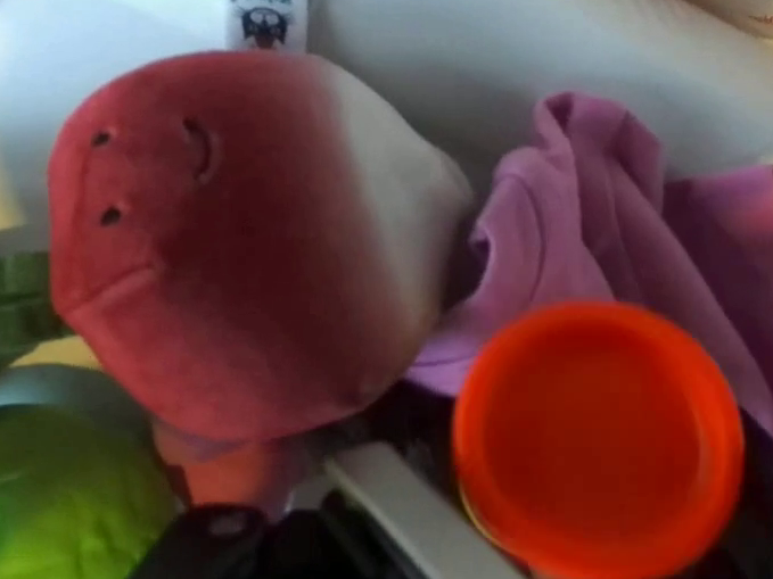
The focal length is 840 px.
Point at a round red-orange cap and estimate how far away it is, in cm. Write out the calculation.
Pixel: (595, 427)
Opposite edges: (453, 445), (742, 445)
Apparent size = 742 - 453 = 289 px
Real size ≈ 4.3 cm
Depth = focal length * real size / apparent size = 840 * 4.3 / 289 = 12.5 cm
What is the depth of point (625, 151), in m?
0.159
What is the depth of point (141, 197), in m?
0.134
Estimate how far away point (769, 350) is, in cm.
16.2
